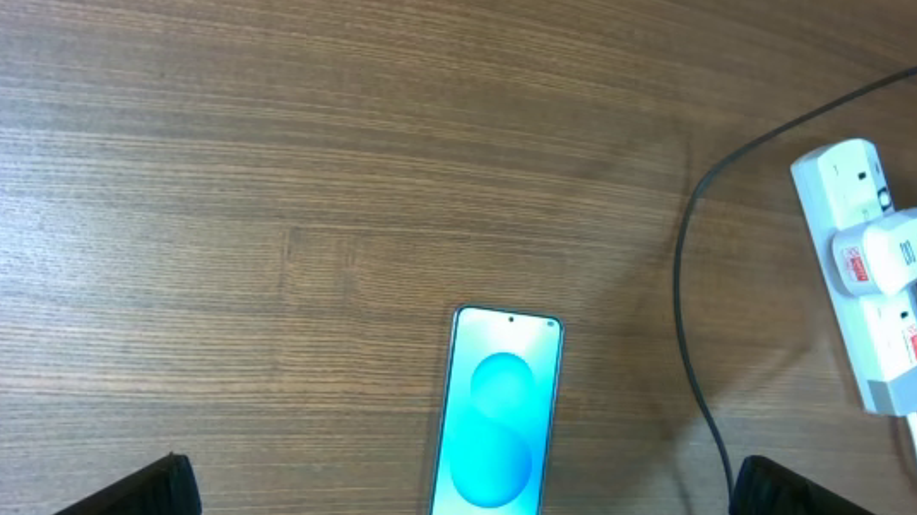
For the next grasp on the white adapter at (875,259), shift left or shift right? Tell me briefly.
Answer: Easy: right.
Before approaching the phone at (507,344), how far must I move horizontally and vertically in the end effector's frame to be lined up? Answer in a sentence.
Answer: Move 0.9 in right and 4.3 in down.
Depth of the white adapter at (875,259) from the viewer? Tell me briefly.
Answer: Around 14.3 in.
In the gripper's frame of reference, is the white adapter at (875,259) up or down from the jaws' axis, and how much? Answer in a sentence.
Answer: Go 2.8 in down.
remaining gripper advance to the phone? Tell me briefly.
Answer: The phone: 8.7 in.
